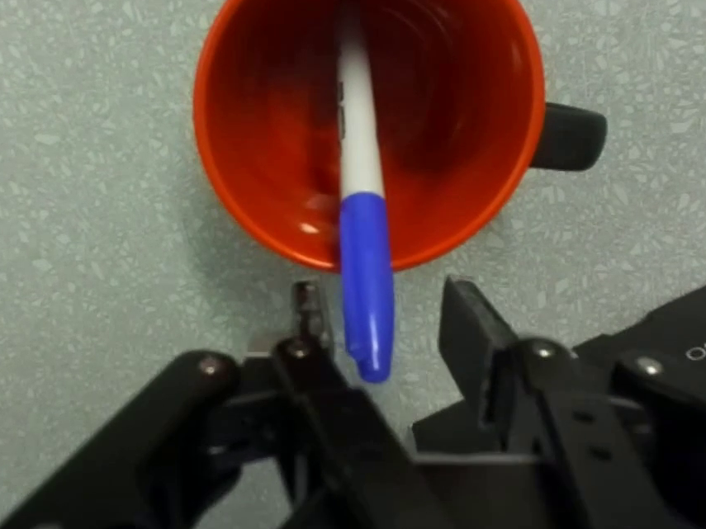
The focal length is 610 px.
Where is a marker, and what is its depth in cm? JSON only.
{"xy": [368, 300], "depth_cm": 15.2}
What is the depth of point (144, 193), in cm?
26.2
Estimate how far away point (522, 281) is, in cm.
26.0
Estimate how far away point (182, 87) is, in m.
0.246
